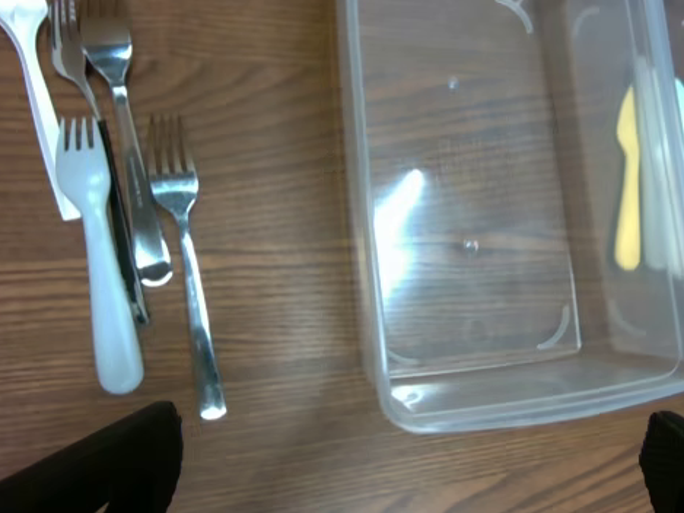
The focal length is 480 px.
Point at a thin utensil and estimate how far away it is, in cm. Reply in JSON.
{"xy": [83, 174], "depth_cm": 26.1}
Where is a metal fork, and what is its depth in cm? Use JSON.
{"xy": [67, 54], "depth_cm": 27.2}
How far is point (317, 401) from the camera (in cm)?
28.8
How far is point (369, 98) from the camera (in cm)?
32.6
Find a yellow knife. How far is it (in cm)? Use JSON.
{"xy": [627, 248], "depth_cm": 36.8}
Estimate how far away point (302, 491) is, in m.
0.278
